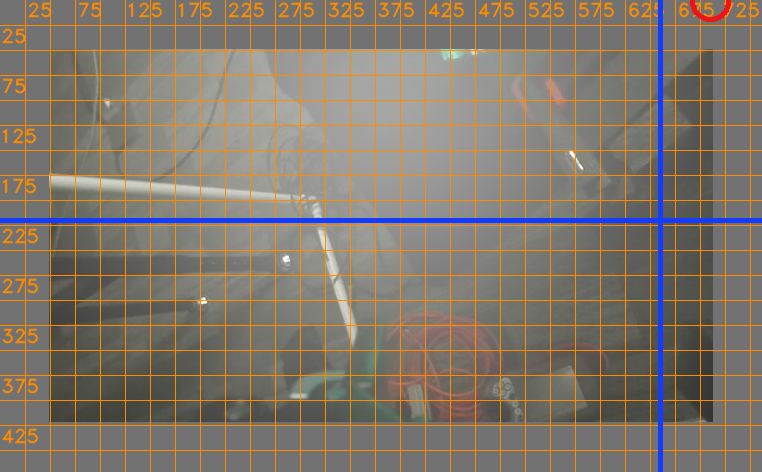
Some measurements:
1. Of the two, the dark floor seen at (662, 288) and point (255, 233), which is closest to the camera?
The dark floor seen at (662, 288)
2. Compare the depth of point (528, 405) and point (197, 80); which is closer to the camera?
Point (528, 405)
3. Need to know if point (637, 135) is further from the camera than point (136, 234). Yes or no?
No
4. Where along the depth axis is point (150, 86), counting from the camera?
2.16 metres
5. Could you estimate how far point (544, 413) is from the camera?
1.18 metres
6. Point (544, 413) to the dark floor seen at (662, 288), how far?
0.37 metres
